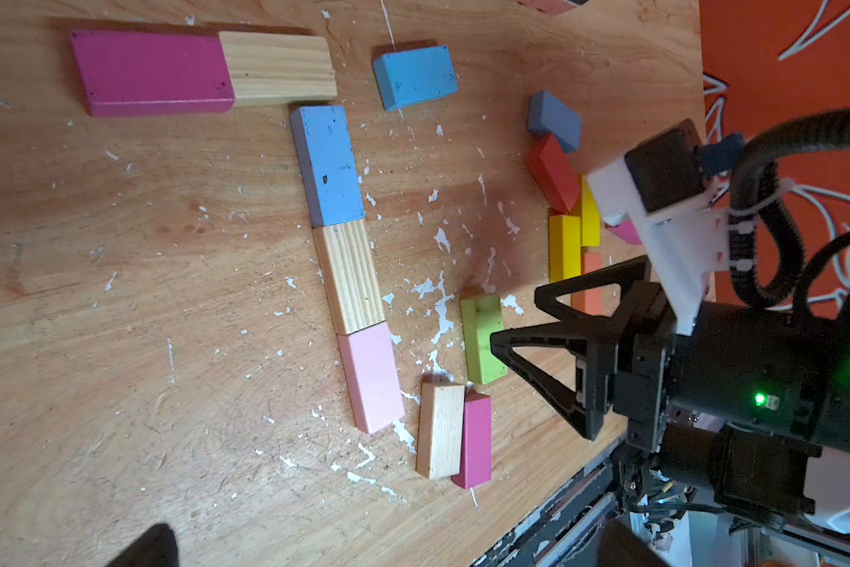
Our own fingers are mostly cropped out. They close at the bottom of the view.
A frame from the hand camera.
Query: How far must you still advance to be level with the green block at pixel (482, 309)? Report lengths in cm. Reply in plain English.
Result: The gripper's remaining advance to be level with the green block at pixel (482, 309) is 21.4 centimeters.
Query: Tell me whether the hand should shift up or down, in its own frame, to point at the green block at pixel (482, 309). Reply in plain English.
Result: In gripper coordinates, the vertical direction toward the green block at pixel (482, 309) is down.
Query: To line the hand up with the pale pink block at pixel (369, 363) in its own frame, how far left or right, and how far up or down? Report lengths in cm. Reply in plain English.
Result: The in-plane displacement from the gripper axis to the pale pink block at pixel (369, 363) amounts to 1.0 centimeters to the left and 5.5 centimeters down.
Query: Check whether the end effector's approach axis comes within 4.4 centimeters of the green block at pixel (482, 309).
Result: no
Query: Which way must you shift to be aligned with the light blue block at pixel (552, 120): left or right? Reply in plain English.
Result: Aligning the TCP with the light blue block at pixel (552, 120) requires a shift to the right.
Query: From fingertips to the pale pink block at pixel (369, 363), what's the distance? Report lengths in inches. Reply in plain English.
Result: Measured at the fingertips, my distance to the pale pink block at pixel (369, 363) is 6.3 inches.
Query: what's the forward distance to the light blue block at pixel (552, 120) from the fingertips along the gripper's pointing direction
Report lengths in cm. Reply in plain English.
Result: The gripper's remaining advance to be level with the light blue block at pixel (552, 120) is 32.0 centimeters.
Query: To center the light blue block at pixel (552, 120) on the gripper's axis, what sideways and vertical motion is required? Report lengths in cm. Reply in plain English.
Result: To center the light blue block at pixel (552, 120) on the tool axis, the gripper moves 14.0 centimeters to the right and 6.0 centimeters up.
